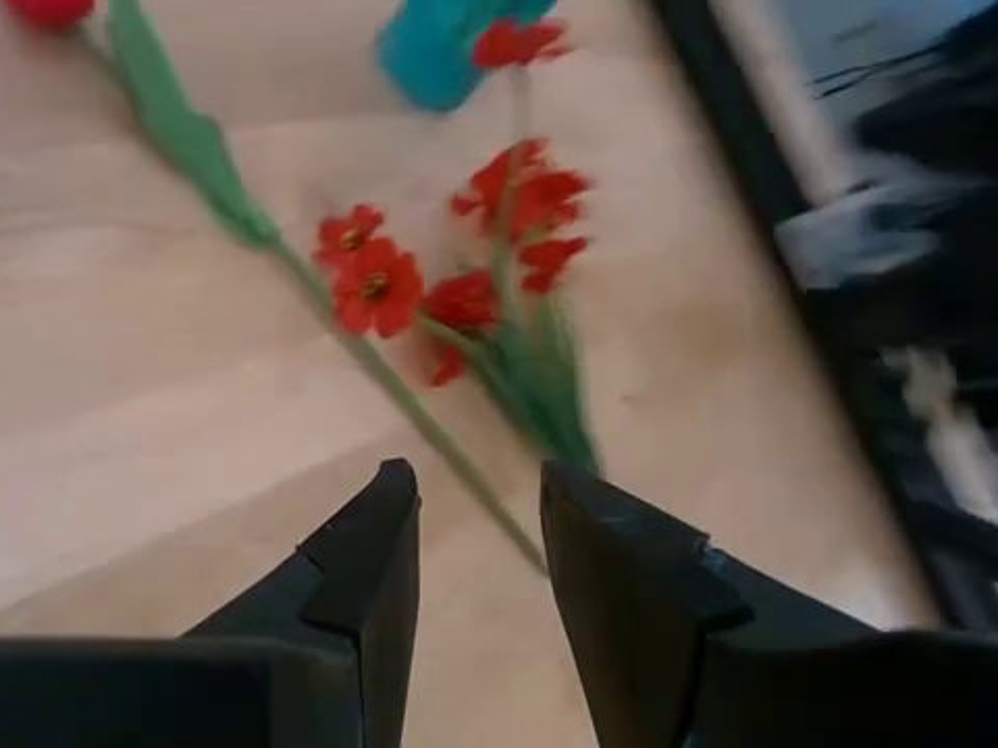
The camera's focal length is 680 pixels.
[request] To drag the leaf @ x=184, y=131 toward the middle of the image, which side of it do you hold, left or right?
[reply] right
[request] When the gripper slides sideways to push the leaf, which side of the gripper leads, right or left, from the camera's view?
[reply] left
